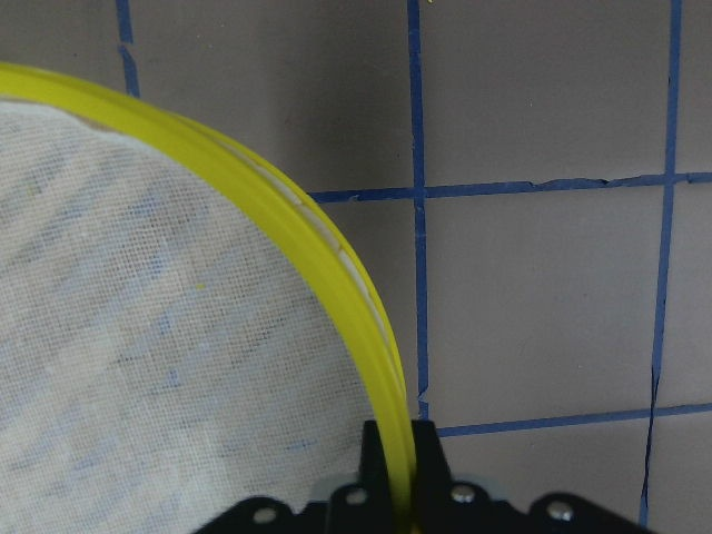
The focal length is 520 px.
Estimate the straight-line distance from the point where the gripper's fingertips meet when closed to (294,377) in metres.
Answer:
0.046

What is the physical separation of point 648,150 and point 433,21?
230 millimetres

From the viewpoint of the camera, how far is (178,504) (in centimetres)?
20.0

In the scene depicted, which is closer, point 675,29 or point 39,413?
point 39,413

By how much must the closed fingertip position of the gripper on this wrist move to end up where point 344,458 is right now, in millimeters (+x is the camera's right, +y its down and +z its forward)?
(-17, 10, 21)

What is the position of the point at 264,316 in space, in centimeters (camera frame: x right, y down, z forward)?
(-3.3, 1.7, 18.3)

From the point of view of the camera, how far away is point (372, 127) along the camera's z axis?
0.451 metres

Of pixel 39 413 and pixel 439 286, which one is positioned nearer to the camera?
pixel 39 413

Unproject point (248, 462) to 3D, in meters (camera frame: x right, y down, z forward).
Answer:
(-0.041, 0.073, 0.194)

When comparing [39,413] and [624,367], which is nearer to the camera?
[39,413]

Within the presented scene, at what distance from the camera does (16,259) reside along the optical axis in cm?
19.5

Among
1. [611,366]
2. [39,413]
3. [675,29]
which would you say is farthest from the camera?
[611,366]

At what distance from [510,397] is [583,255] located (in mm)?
156

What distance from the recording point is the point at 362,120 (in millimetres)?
449

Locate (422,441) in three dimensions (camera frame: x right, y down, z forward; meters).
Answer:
(0.018, 0.048, 0.142)

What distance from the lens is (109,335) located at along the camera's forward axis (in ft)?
0.653

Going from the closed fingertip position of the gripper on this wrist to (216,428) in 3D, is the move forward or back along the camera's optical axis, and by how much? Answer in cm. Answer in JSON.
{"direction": "forward", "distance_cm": 3.6}

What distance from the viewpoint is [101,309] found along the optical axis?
197 mm

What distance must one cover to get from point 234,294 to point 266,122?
0.293 metres

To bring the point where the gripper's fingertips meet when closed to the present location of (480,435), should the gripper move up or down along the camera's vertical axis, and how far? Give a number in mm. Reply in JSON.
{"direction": "down", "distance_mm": 112}

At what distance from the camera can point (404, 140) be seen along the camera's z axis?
1.495ft

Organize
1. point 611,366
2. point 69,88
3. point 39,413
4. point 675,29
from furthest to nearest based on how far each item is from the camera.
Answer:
point 611,366
point 675,29
point 39,413
point 69,88

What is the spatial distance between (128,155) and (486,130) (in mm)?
352

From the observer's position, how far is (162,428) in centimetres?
20.1

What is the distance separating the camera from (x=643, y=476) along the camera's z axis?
1.796 ft

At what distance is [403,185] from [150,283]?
0.306m

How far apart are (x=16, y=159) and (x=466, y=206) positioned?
0.365m
